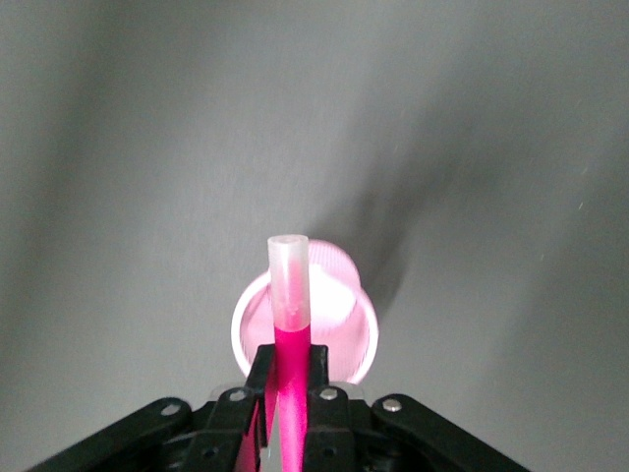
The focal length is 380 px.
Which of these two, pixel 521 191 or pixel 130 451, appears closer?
pixel 130 451

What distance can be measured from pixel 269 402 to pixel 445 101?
25.7 cm

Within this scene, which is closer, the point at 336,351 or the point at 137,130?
the point at 336,351

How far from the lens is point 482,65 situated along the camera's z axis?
29.0 cm

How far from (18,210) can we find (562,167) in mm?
455

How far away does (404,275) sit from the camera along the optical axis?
12.66 inches

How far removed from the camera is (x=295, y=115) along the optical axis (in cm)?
30.3

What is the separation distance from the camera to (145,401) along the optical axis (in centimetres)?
35.3

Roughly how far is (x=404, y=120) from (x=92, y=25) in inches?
10.10

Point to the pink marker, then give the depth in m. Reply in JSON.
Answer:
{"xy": [292, 344], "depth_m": 0.155}

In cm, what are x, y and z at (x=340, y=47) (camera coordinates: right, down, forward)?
(1.8, -14.9, 29.3)

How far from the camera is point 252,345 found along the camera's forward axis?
25.5cm

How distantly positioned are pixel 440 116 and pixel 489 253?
0.119 metres

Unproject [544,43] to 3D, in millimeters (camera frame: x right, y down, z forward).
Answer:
(172, -149, 286)

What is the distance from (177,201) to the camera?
0.319 metres

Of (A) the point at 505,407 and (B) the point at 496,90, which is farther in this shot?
(A) the point at 505,407

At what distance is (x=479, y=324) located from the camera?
32.6 cm

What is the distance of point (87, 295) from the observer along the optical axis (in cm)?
33.7
